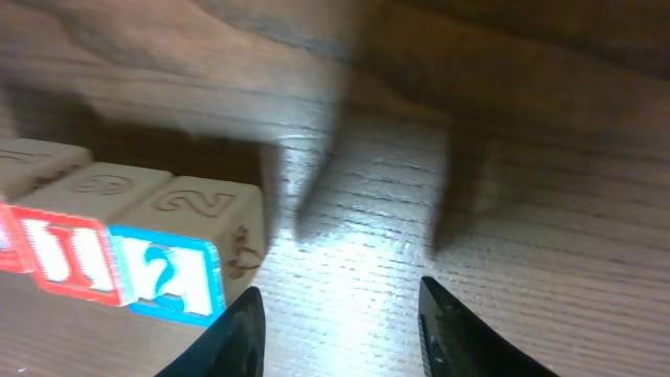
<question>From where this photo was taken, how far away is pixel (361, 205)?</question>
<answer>about 10.1 cm</answer>
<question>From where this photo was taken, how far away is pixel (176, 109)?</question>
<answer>about 9.9 cm</answer>
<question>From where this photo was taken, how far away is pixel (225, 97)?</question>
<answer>about 9.5 cm</answer>
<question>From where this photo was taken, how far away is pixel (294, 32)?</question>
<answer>about 8.4 cm</answer>
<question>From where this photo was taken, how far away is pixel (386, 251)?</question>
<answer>about 10.7 cm</answer>
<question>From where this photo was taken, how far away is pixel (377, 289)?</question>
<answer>about 11.4 cm</answer>
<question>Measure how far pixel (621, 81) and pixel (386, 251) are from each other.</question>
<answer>about 7.2 cm</answer>
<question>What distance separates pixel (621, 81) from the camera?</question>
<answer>about 7.5 cm</answer>
